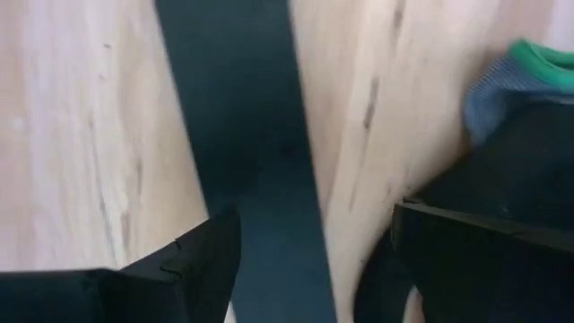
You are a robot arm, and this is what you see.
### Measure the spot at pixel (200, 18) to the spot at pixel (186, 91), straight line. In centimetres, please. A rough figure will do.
3 cm

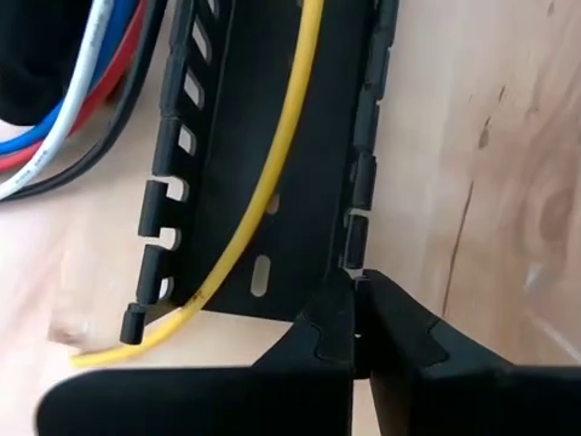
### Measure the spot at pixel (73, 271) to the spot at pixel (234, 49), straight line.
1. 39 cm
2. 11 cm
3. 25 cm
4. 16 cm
2

